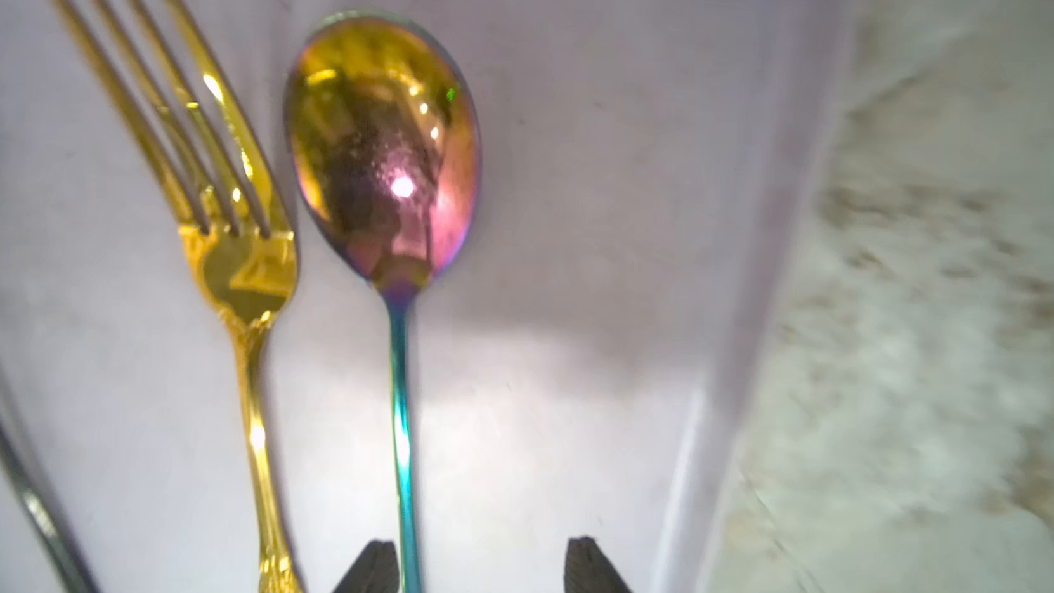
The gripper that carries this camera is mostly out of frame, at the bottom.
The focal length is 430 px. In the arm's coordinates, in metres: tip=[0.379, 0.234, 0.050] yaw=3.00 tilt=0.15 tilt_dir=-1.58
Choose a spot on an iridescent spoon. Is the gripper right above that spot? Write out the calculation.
Iridescent spoon: at (380, 110)
Where the gripper would land: (489, 463)
Error right in the image ≈ -0.023 m
Error up in the image ≈ 0.088 m
Image right, in the arm's axes = (cos(yaw), sin(yaw)) = (cos(3.00), sin(3.00)) = (-0.990, 0.141)
Image up, in the arm's axes = (-sin(yaw), cos(yaw)) = (-0.141, -0.990)
Move = error right · image right + error up · image up = -0.023 · (-0.990, 0.141) + 0.088 · (-0.141, -0.990) = (0.010, -0.090) m
New position = tip + move = (0.379, 0.234) + (0.010, -0.090) = (0.389, 0.144) m
Distance to move = √(0.010² + (-0.090)²) = 0.091 m
Lined up (within 0.02 m)? 0.091 ≥ 0.02, so no
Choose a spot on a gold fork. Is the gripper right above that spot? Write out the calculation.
Gold fork: at (236, 232)
Where the gripper would land: (489, 463)
Error right in the image ≈ -0.062 m
Error up in the image ≈ 0.064 m
Image right, in the arm's axes = (cos(yaw), sin(yaw)) = (cos(3.00), sin(3.00)) = (-0.990, 0.141)
Image up, in the arm's axes = (-sin(yaw), cos(yaw)) = (-0.141, -0.990)
Move = error right · image right + error up · image up = -0.062 · (-0.990, 0.141) + 0.064 · (-0.141, -0.990) = (0.052, -0.072) m
New position = tip + move = (0.379, 0.234) + (0.052, -0.072) = (0.431, 0.162) m
Distance to move = √(0.052² + (-0.072)²) = 0.089 m
Lined up (within 0.02 m)? 0.089 ≥ 0.02, so no
